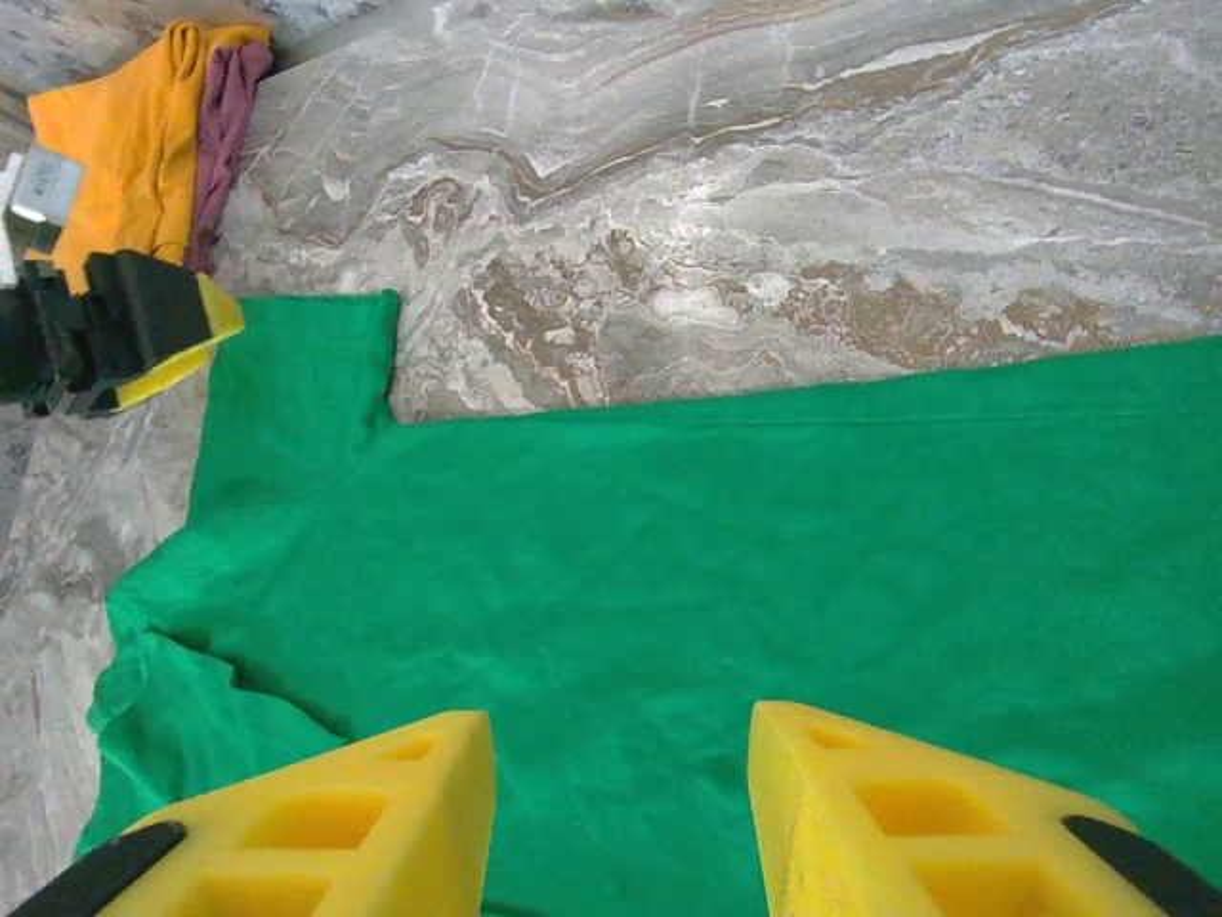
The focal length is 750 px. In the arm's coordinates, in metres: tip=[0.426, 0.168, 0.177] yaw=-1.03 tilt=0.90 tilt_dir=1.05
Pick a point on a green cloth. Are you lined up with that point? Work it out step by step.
Green cloth: at (965, 562)
Spot straight below the gripper: (899, 709)
Gap right in the picture ~ 0.024 m
Gap up in the picture ~ 0.040 m
Picture right, in the arm's axes = (cos(yaw), sin(yaw)) = (cos(-1.03), sin(-1.03)) = (0.515, -0.857)
Picture up, in the arm's axes = (-sin(yaw), cos(yaw)) = (0.857, 0.515)
Move = gap right * picture right + gap up * picture up = 0.024 * (0.515, -0.857) + 0.040 * (0.857, 0.515) = (0.047, 0.000) m
Goal = tip + move = (0.426, 0.168) + (0.047, 0.000) = (0.473, 0.168) m
Distance to move = sqrt(0.047**2 + 0.000**2) = 0.047 m
Lined up (within 0.02 m)? 0.047 >= 0.02, so no
